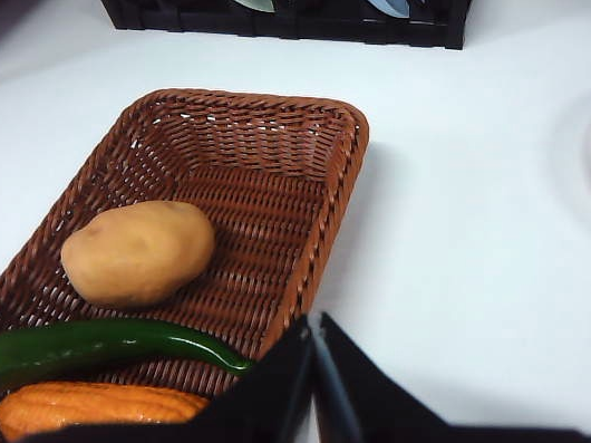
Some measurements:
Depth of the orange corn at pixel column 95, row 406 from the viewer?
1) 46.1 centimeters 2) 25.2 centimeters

2)

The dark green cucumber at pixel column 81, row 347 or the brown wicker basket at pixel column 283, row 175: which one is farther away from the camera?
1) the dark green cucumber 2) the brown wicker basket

2)

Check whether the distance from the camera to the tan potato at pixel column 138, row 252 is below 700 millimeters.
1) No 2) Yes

2)

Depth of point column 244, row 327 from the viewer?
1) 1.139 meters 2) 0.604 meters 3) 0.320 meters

3)

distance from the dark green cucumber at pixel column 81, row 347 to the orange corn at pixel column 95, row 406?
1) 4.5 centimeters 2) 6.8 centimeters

1)

